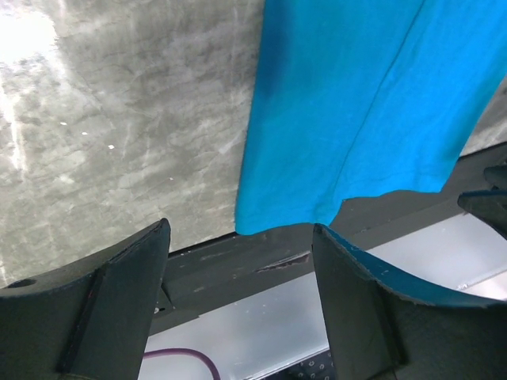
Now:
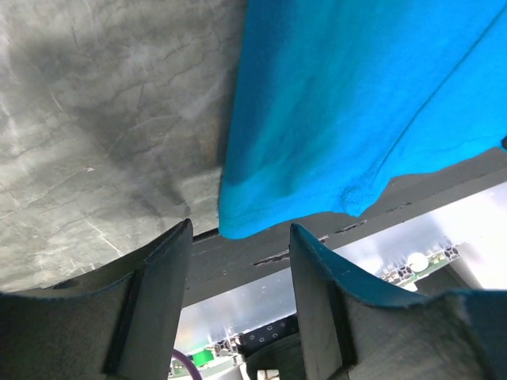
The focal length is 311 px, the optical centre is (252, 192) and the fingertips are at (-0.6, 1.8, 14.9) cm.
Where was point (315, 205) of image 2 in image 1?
[298, 216]
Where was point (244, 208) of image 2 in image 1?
[252, 210]
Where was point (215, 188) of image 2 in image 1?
[233, 199]
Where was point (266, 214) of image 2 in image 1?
[266, 218]
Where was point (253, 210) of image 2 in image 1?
[257, 213]
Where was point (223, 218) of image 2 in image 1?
[239, 217]
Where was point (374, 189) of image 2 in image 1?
[333, 205]
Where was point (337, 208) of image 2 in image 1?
[312, 220]
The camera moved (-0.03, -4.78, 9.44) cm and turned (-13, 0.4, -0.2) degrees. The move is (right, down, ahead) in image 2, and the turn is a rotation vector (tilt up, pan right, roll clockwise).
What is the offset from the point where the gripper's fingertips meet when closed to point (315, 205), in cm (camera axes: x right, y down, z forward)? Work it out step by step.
Same point in image 1: (298, 216)
Lens distortion: small
Without the rotation = (298, 216) rotated by (13, -0.4, 0.2) degrees = (296, 145)
Parallax in y = 145 - 205 = -60 px
Pixels from centre = 145 - 192 = -47 px
Depth = (focal length × move down - pixels from centre × move ahead) / parallax = (311 × (-4.78) - (-47) × 9.44) / (-60) = (-1486.58 - (-443.68)) / (-60) = -1042.9 / (-60) = 17.4 cm
Right of the camera = (x - centre x) × depth / focal length = (315 - 252) × 17.4 / 311 = 3.5 cm
Down from the camera = (y - centre y) × depth / focal length = (205 - 192) × 17.4 / 311 = 0.7 cm
From the fingertips = (right, down, depth) - fingertips = (3.5, 0.7, 17.4) - (-0.6, 1.8, 14.9) = (4.1, -1.1, 2.5) cm
Is that point where the fingertips would close? no
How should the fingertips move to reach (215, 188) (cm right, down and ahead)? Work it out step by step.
Same point in image 1: (233, 199)
Lens distortion: small
Without the rotation = (233, 199) rotated by (13, -0.4, 0.2) degrees = (230, 127)
Parallax in y = 127 - 188 = -61 px
Pixels from centre = 127 - 192 = -65 px
Depth = (focal length × move down - pixels from centre × move ahead) / parallax = (311 × (-4.78) - (-65) × 9.44) / (-61) = (-1486.58 - (-613.6)) / (-61) = -872.98 / (-61) = 14.3 cm
Right of the camera = (x - centre x) × depth / focal length = (215 - 252) × 14.3 / 311 = -1.7 cm
Down from the camera = (y - centre y) × depth / focal length = (188 - 192) × 14.3 / 311 = -0.2 cm
From the fingertips = (right, down, depth) - fingertips = (-1.7, -0.2, 14.3) - (-0.6, 1.8, 14.9) = (-1.1, -2.0, -0.6) cm
Is that point where the fingertips would close? maybe
